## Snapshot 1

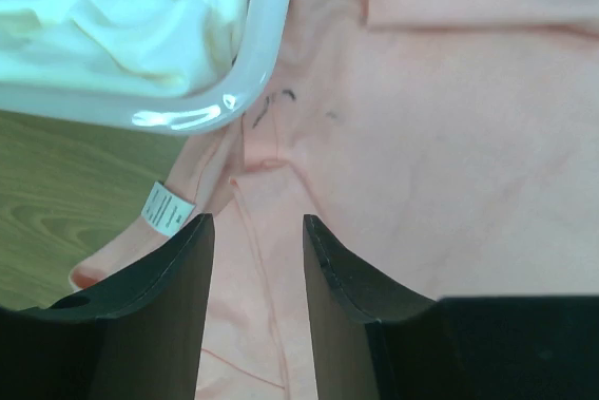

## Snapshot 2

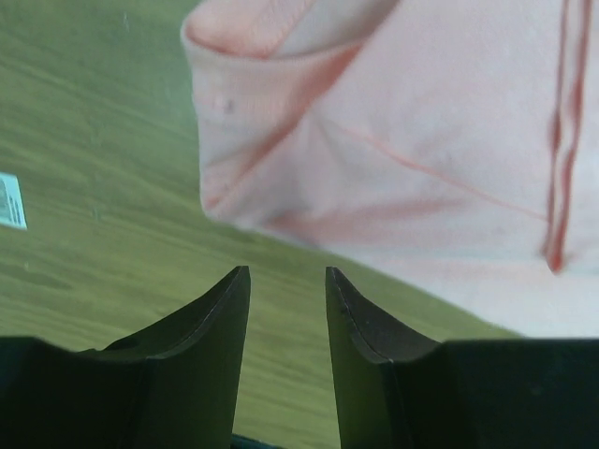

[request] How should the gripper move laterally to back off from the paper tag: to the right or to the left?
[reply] Right.
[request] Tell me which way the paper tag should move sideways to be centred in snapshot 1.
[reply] Right.
